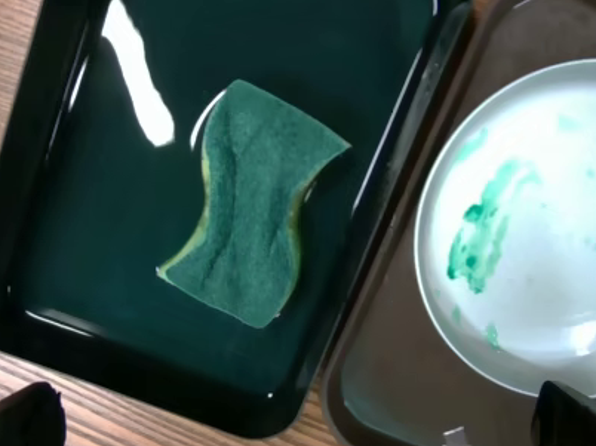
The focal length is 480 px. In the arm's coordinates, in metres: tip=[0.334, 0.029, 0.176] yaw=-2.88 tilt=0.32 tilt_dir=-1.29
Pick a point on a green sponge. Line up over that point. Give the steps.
Green sponge: at (270, 147)
Where the gripper would land: (300, 258)
Offset right in the picture ~ -0.015 m
Offset up in the picture ~ 0.059 m
Picture right, in the arm's axes = (cos(yaw), sin(yaw)) = (cos(-2.88), sin(-2.88)) = (-0.966, -0.259)
Picture up, in the arm's axes = (-sin(yaw), cos(yaw)) = (0.259, -0.966)
Move = offset right * picture right + offset up * picture up = -0.015 * (-0.966, -0.259) + 0.059 * (0.259, -0.966) = (0.030, -0.053) m
New position = tip + move = (0.334, 0.029) + (0.030, -0.053) = (0.364, -0.024) m
Distance to move = sqrt(0.030**2 + (-0.053)**2) = 0.061 m
Already lined up (within 0.02 m)? 0.061 >= 0.02, so no
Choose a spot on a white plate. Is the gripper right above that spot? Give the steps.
White plate: at (589, 199)
Where the gripper would land: (300, 258)
Offset right in the picture ~ 0.167 m
Offset up in the picture ~ 0.033 m
Picture right, in the arm's axes = (cos(yaw), sin(yaw)) = (cos(-2.88), sin(-2.88)) = (-0.966, -0.259)
Picture up, in the arm's axes = (-sin(yaw), cos(yaw)) = (0.259, -0.966)
Move = offset right * picture right + offset up * picture up = 0.167 * (-0.966, -0.259) + 0.033 * (0.259, -0.966) = (-0.153, -0.075) m
New position = tip + move = (0.334, 0.029) + (-0.153, -0.075) = (0.181, -0.046) m
Distance to move = sqrt((-0.153)**2 + (-0.075)**2) = 0.170 m
Lined up (within 0.02 m)? 0.170 >= 0.02, so no
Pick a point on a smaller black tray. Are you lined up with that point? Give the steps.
Smaller black tray: at (332, 36)
Where the gripper would land: (300, 258)
Offset right in the picture ~ 0.018 m
Offset up in the picture ~ 0.120 m
Picture right, in the arm's axes = (cos(yaw), sin(yaw)) = (cos(-2.88), sin(-2.88)) = (-0.966, -0.259)
Picture up, in the arm's axes = (-sin(yaw), cos(yaw)) = (0.259, -0.966)
Move = offset right * picture right + offset up * picture up = 0.018 * (-0.966, -0.259) + 0.120 * (0.259, -0.966) = (0.014, -0.121) m
New position = tip + move = (0.334, 0.029) + (0.014, -0.121) = (0.348, -0.092) m
Distance to move = sqrt(0.014**2 + (-0.121)**2) = 0.122 m
Lined up (within 0.02 m)? 0.122 >= 0.02, so no
